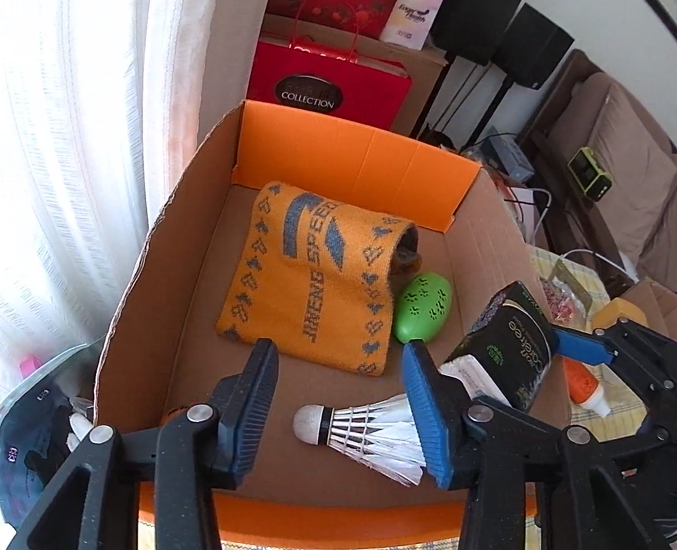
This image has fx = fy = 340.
Which is nearer in depth, the spot at 209,153 or the shuttlecock at 369,428?
shuttlecock at 369,428

Tell me the distance between the camera and the cardboard box at 342,164. Give it in metres. Just the number.
0.308

Is distance camera to the spot at 481,416 smaller than 0.05m?
no

How far does the camera sit from the spot at 147,436, in metres? Just the number.
0.072

